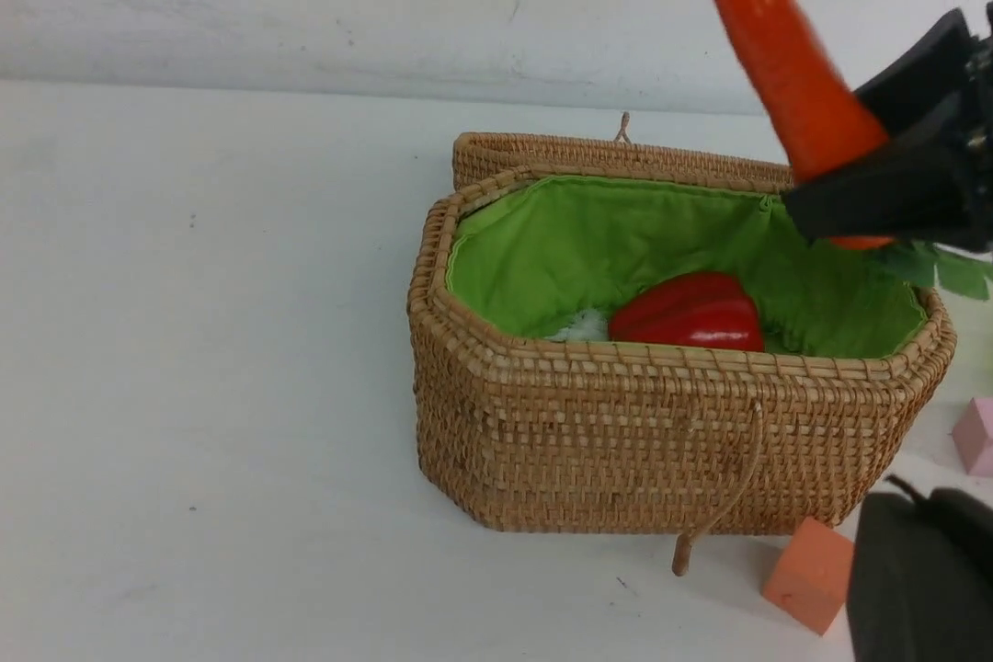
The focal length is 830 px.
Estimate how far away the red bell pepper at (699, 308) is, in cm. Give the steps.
Real size ~ 7.6 cm
Opposite edges: (628, 303), (757, 313)
Size in pixels = sqrt((757 - 628)**2 + (313 - 303)**2) = 129 px
Distance = focal length * real size / size in pixels = 830 * 7.6 / 129 = 48.9 cm
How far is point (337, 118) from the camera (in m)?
0.725
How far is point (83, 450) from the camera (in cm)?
44.0
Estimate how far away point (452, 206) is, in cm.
42.5
